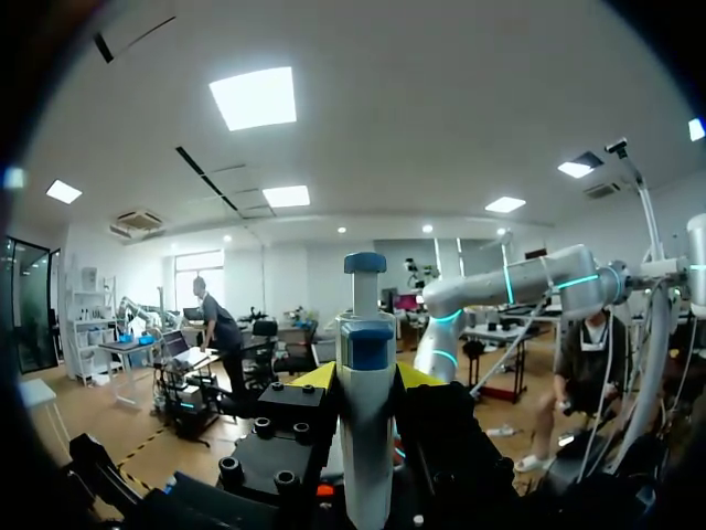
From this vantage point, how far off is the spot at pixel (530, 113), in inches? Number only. 51.1
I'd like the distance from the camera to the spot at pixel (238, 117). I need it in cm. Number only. 127.8
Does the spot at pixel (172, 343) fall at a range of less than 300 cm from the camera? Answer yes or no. Yes.
